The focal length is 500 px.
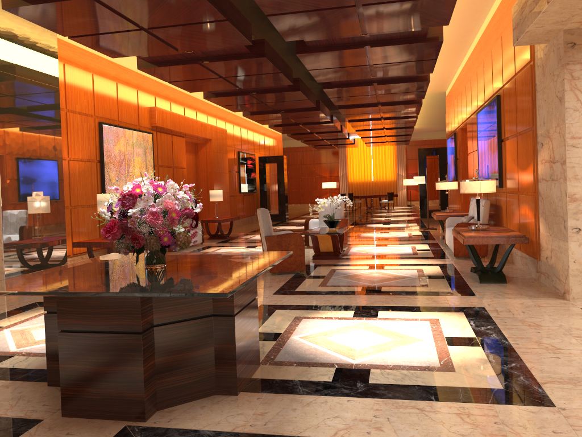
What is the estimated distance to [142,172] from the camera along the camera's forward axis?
1062 centimetres

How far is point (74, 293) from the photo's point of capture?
2659 millimetres

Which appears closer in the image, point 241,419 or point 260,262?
point 241,419

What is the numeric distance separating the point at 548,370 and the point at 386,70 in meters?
6.65

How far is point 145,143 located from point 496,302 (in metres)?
7.98

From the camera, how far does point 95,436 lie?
2619 mm

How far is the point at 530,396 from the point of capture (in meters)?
2.91

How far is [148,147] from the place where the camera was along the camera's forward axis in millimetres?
10876

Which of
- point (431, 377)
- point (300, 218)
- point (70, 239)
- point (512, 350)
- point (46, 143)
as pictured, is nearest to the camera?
point (431, 377)

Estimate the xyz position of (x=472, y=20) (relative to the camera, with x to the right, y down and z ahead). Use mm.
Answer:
(3293, -3236, 9160)

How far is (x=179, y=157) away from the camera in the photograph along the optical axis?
12.6 m

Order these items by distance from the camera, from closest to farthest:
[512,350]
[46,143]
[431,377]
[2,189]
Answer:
1. [431,377]
2. [512,350]
3. [2,189]
4. [46,143]

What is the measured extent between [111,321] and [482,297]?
4.06m

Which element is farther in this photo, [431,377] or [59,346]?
[431,377]

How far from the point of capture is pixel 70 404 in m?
2.85

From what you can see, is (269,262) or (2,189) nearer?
(269,262)

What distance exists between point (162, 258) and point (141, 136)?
7.75m

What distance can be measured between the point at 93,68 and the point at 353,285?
6.22 metres

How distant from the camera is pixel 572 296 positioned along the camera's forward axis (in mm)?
5094

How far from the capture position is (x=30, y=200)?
24.0 feet

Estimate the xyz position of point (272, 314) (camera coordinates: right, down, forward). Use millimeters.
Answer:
(-185, 1158, 5033)

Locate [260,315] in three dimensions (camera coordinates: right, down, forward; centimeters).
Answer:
(-30, 116, 500)

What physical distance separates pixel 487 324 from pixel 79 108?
7301mm
